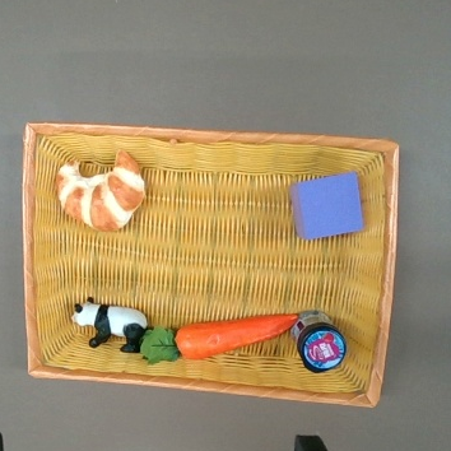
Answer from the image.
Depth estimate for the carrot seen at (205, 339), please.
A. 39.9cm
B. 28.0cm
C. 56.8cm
C. 56.8cm

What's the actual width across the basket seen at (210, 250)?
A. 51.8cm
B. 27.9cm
B. 27.9cm

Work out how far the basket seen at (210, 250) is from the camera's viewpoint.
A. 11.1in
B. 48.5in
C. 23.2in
C. 23.2in

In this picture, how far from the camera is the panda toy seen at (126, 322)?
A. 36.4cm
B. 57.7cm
B. 57.7cm

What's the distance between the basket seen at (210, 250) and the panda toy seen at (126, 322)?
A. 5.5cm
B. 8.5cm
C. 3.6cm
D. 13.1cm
D. 13.1cm

